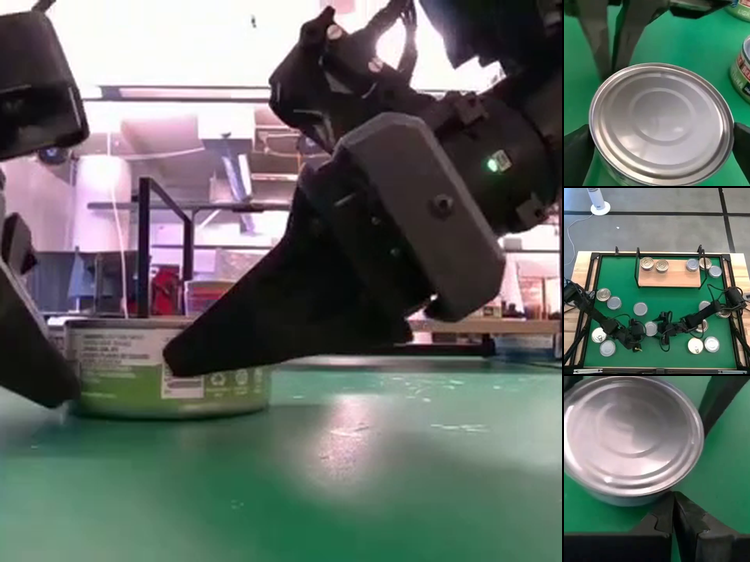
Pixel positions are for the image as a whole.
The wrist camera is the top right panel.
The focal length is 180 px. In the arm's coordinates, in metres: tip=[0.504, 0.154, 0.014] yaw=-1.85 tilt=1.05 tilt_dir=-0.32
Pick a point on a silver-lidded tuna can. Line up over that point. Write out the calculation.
Silver-lidded tuna can: at (660, 124)
Spot straight below the gripper: (662, 130)
Error right in the image ~ -0.004 m
Error up in the image ~ -0.002 m
Image right, in the arm's axes = (cos(yaw), sin(yaw)) = (cos(-1.85), sin(-1.85)) = (-0.276, -0.961)
Image up, in the arm's axes = (-sin(yaw), cos(yaw)) = (0.961, -0.276)
Move = error right * image right + error up * image up = -0.004 * (-0.276, -0.961) + (-0.002) * (0.961, -0.276) = (-0.001, 0.004) m
New position = tip + move = (0.504, 0.154) + (-0.001, 0.004) = (0.503, 0.158) m
Distance to move = sqrt((-0.001)**2 + 0.004**2) = 0.004 m
Lined up before the move (within 0.02 m)? 0.004 < 0.02, so yes
